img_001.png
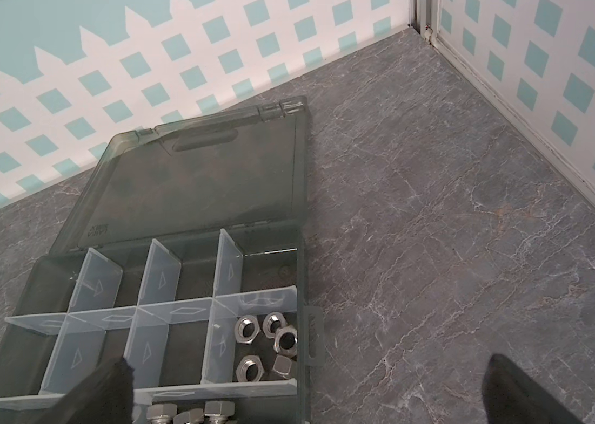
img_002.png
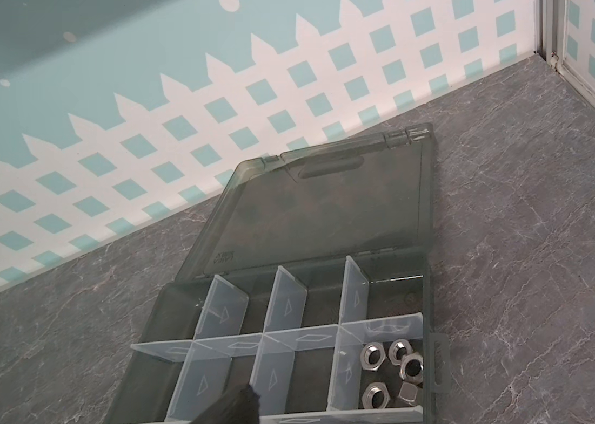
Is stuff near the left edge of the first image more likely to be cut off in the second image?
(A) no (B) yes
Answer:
(A) no
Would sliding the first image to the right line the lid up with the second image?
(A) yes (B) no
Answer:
(A) yes
